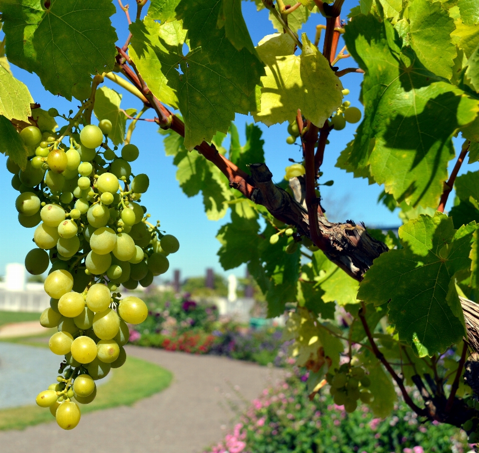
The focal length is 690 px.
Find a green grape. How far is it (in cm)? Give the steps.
Position in the image: (106, 324)
Edges: (103, 339), (110, 308)
Size in pixels = sqrt((110 - 103)^2 + (339 - 308)^2) = 32 px
Real size ≈ 1.9 cm
Distance from the camera = focal length * real size / size in pixels = 690 * 1.9 / 32 = 41.0 cm
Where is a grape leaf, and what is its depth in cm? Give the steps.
Position in the image: (421, 282)
Edges: (414, 352), (437, 212)
Size in pixels = sqrt((437 - 414)^2 + (352 - 212)^2) = 142 px
Real size ≈ 8.4 cm
Distance from the camera = focal length * real size / size in pixels = 690 * 8.4 / 142 = 40.8 cm
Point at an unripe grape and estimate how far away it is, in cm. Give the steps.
Position in the image: (84, 349)
Edges: (80, 336), (87, 363)
Size in pixels = sqrt((87 - 80)^2 + (363 - 336)^2) = 28 px
Real size ≈ 1.6 cm
Distance from the camera = focal length * real size / size in pixels = 690 * 1.6 / 28 = 39.4 cm
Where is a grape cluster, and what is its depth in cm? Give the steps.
Position in the image: (86, 252)
Edges: (76, 424), (81, 110)
Size in pixels = sqrt((81 - 76)^2 + (424 - 110)^2) = 314 px
Real size ≈ 18.5 cm
Distance from the camera = focal length * real size / size in pixels = 690 * 18.5 / 314 = 40.7 cm
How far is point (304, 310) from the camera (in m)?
0.621
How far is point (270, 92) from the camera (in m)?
0.414
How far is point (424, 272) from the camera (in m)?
0.412
